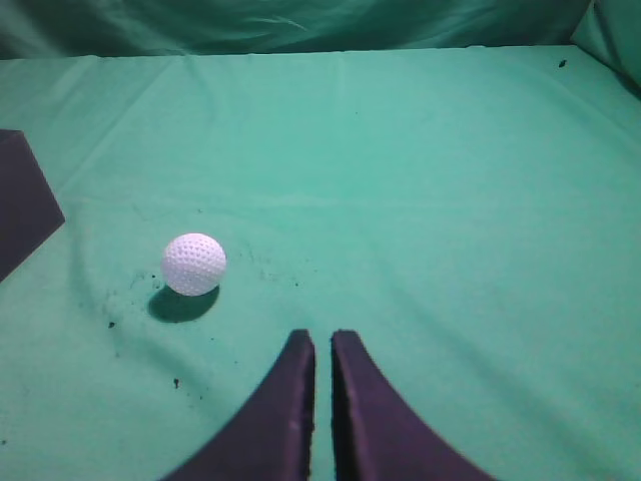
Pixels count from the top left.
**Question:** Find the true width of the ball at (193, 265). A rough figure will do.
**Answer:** Just about 4 centimeters.

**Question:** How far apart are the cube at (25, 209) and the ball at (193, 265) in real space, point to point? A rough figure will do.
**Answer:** My estimate is 15 centimeters.

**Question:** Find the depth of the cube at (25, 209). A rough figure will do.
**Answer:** 35 centimeters from the camera.

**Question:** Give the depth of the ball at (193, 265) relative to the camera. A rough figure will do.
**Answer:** That's 30 centimeters.

